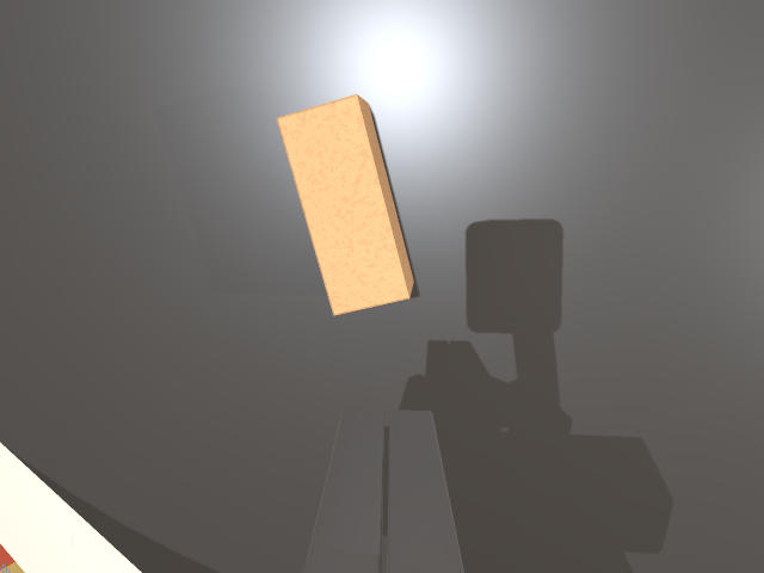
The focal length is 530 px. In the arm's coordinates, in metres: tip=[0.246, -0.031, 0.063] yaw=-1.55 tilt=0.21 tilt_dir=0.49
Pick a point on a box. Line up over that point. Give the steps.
Box: pixel (347, 204)
Spot straight below the gripper: (418, 289)
Error right in the image ≈ -0.025 m
Error up in the image ≈ 0.039 m
Image right, in the arm's axes = (cos(yaw), sin(yaw)) = (cos(-1.55), sin(-1.55)) = (0.021, -1.000)
Image up, in the arm's axes = (-sin(yaw), cos(yaw)) = (1.000, 0.021)
Move = error right * image right + error up * image up = -0.025 * (0.021, -1.000) + 0.039 * (1.000, 0.021) = (0.038, 0.026) m
Target = tip + move = (0.246, -0.031) + (0.038, 0.026) = (0.284, -0.005) m
Length of the move = sqrt(0.038^2 + 0.026^2) = 0.046 m
Lined up before the move (within 0.02 m)? 0.046 >= 0.02, so no
